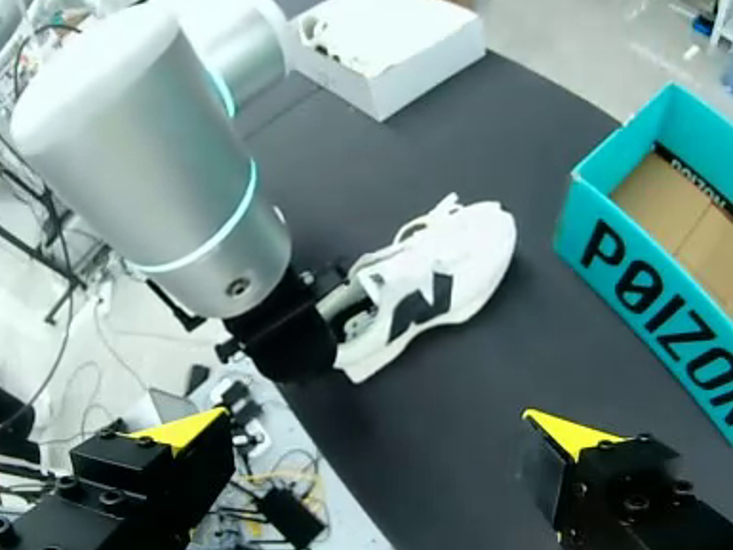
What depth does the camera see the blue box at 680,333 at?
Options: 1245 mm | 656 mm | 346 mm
346 mm
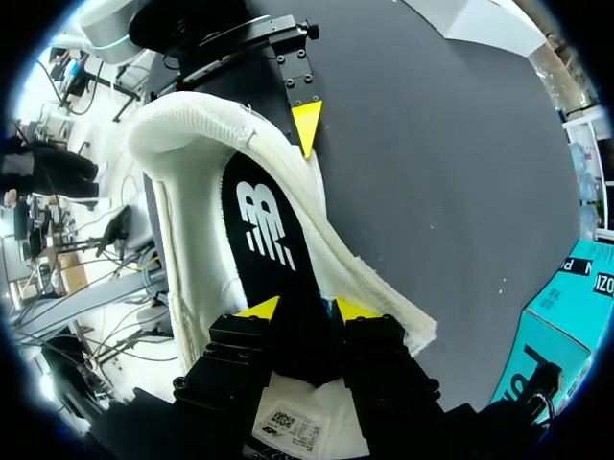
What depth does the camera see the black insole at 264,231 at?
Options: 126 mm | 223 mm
126 mm
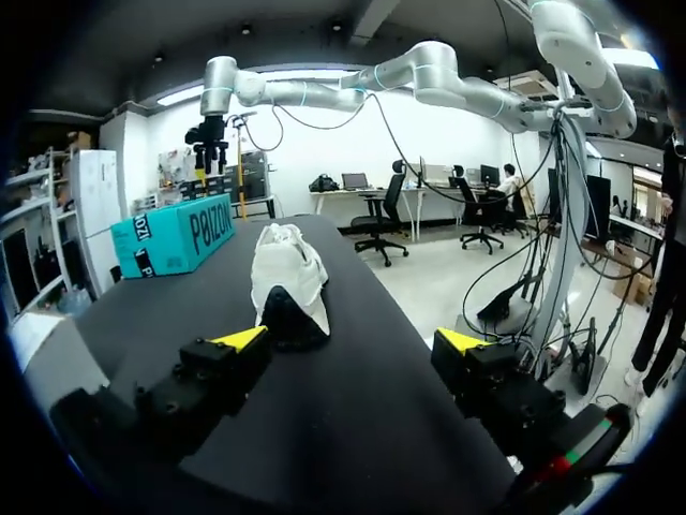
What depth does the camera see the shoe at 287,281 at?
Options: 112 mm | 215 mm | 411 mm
215 mm
